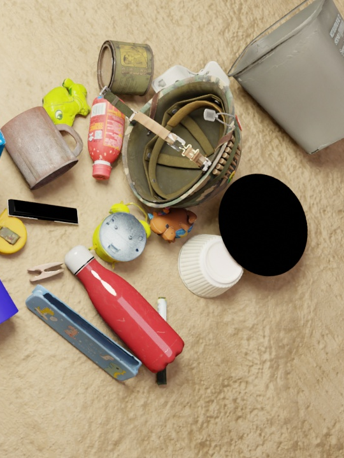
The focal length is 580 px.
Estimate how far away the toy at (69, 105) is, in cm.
99.4
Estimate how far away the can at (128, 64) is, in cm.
101.5
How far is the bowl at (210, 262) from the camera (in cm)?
102.4
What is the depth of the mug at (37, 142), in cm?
93.9
